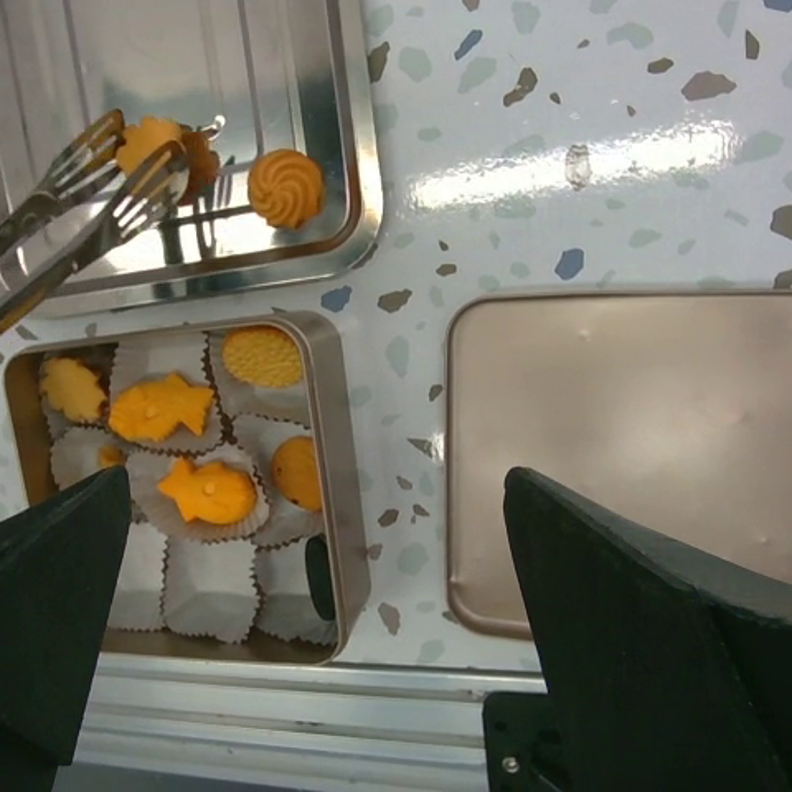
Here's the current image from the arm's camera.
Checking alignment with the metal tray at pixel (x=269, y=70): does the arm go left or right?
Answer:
left
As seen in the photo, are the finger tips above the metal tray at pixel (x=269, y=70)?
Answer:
no
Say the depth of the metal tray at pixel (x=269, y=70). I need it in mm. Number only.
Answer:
344
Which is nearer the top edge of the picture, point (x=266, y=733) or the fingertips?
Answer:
the fingertips
